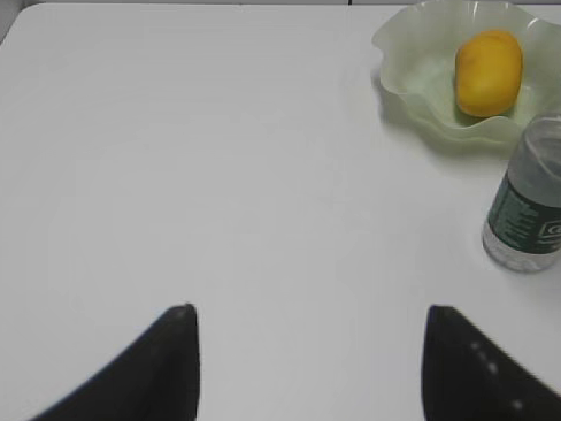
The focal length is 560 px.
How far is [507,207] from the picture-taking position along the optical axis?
393 mm

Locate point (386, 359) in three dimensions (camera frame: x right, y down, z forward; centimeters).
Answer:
(7.1, 9.9, 37.7)

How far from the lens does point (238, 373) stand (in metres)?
0.37

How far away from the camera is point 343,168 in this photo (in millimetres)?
497

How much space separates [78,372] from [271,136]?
0.26 m

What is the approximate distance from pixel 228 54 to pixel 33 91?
0.20m

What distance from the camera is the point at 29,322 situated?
1.294 feet

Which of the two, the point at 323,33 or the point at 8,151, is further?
the point at 323,33

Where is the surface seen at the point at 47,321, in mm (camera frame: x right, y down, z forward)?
(-158, 75, 395)

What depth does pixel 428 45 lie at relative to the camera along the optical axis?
1.942ft

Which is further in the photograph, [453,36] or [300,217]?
[453,36]

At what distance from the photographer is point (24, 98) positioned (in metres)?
0.56

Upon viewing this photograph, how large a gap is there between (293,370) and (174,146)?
0.24 metres

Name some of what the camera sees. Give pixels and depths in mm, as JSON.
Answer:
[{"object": "plate", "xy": [412, 77], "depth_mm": 580}]

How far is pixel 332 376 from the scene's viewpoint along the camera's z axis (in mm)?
369

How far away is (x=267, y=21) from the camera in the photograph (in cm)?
65.7

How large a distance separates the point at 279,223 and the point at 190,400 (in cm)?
34.2
